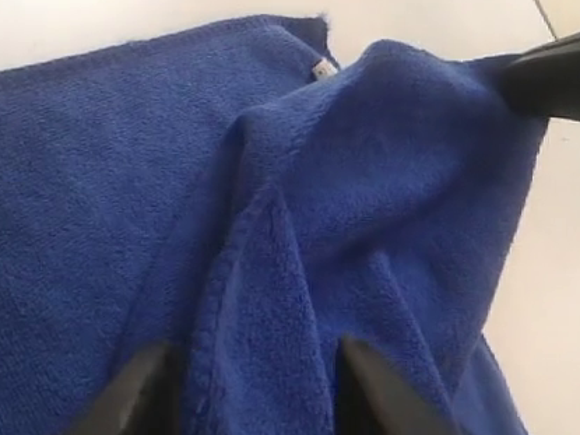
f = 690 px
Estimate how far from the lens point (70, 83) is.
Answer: Around 8.0 inches
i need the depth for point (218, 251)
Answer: Around 8.4 inches
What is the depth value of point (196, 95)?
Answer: Around 9.5 inches
